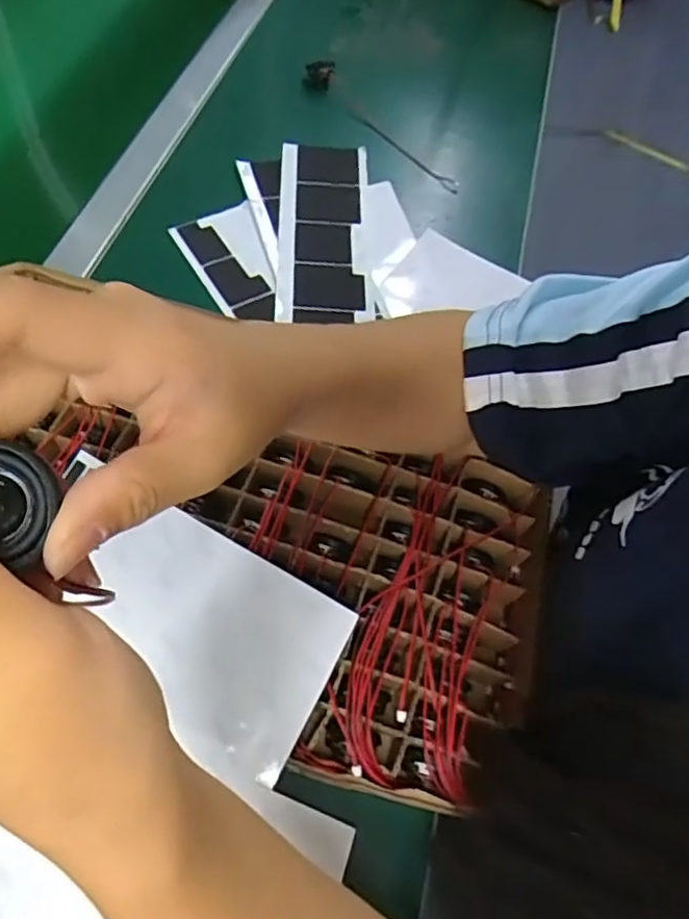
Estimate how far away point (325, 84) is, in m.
0.65
